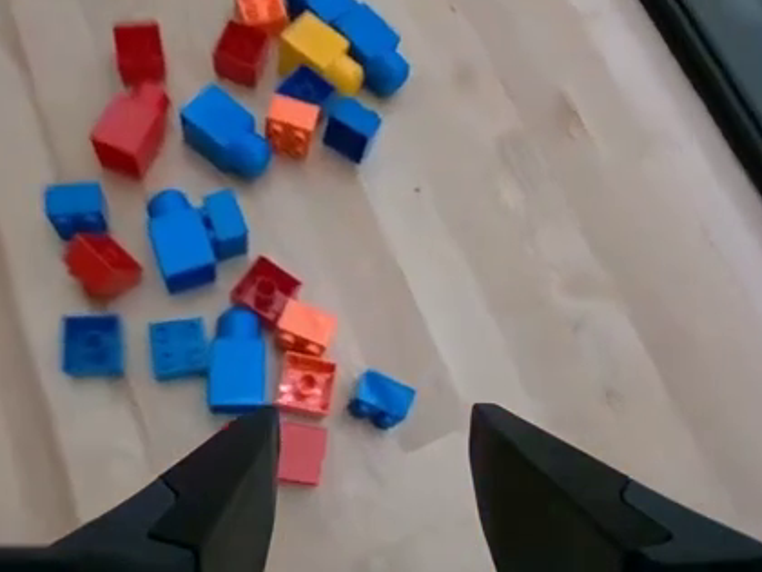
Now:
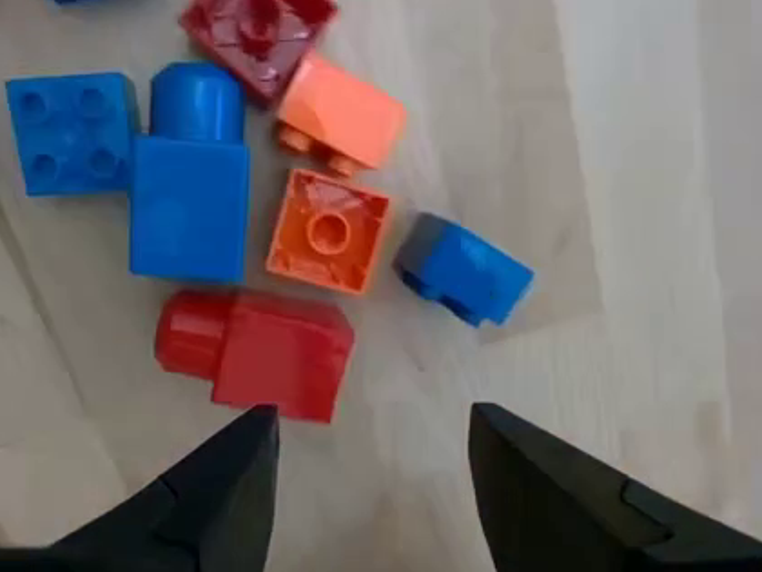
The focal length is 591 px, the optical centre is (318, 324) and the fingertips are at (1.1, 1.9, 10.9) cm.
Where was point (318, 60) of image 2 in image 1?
[294, 302]
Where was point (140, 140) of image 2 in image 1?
[214, 341]
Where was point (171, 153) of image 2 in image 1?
[229, 344]
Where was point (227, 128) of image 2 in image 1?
[254, 333]
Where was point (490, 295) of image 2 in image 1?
[395, 404]
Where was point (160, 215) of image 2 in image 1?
[224, 373]
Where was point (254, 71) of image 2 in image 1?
[265, 310]
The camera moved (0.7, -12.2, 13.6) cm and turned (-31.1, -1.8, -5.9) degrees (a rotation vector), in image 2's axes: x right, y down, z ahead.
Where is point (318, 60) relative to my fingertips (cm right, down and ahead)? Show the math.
Match in image 1: (294, 302)
Lens distortion: small
Without the rotation = (294, 302) rotated by (31.1, 1.8, 5.9) degrees = (332, -64)
Shift in y = -64 - 60 = -124 px
Pixels from centre = -64 - 324 = -388 px
Depth = (focal length * move down - pixels from centre * move ahead) / shift = (591 * (-12.2) - (-388) * 13.6) / (-124) = (-7210.2 - (-5276.8)) / (-124) = -1933.4 / (-124) = 15.6 cm
Right of the camera = (x - centre x) * depth / focal length = (318 - 318) * 15.6 / 591 = 0.0 cm
Down from the camera = (y - centre y) * depth / focal length = (60 - 324) * 15.6 / 591 = -7.0 cm
Offset = (right, down, depth) - fingertips = (0.0, -7.0, 15.6) - (1.1, 1.9, 10.9) = (-1.1, -8.9, 4.7) cm
Between the fingers? no
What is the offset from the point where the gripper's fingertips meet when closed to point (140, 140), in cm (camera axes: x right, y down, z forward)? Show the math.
Match in image 1: (214, 341)
Lens distortion: small
Without the rotation = (214, 341) rotated by (31.1, 1.8, 5.9) degrees = (236, -21)
Shift in y = -21 - 140 = -161 px
Pixels from centre = -21 - 324 = -345 px
Depth = (focal length * move down - pixels from centre * move ahead) / shift = (591 * (-12.2) - (-345) * 13.6) / (-161) = (-7210.2 - (-4692)) / (-161) = -2518.2 / (-161) = 15.6 cm
Right of the camera = (x - centre x) * depth / focal length = (140 - 318) * 15.6 / 591 = -4.7 cm
Down from the camera = (y - centre y) * depth / focal length = (140 - 324) * 15.6 / 591 = -4.9 cm
Offset = (right, down, depth) - fingertips = (-4.7, -4.9, 15.6) - (1.1, 1.9, 10.9) = (-5.8, -6.8, 4.7) cm
Between the fingers? no
